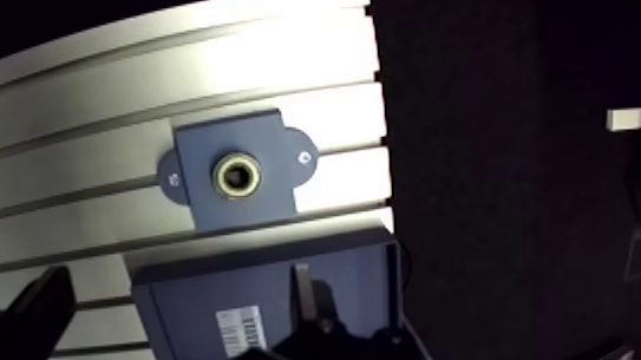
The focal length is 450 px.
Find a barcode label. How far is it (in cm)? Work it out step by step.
Position in the image: (241, 327)
Edge pixels: (221, 335), (261, 325)
Size in pixels = sqrt((261 - 221)**2 + (335 - 325)**2) = 41 px
Real size ~ 3.6 cm
Distance = focal length * real size / size in pixels = 450 * 3.6 / 41 = 39.5 cm
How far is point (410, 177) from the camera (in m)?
1.33
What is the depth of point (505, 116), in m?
1.26
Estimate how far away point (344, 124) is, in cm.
32.4
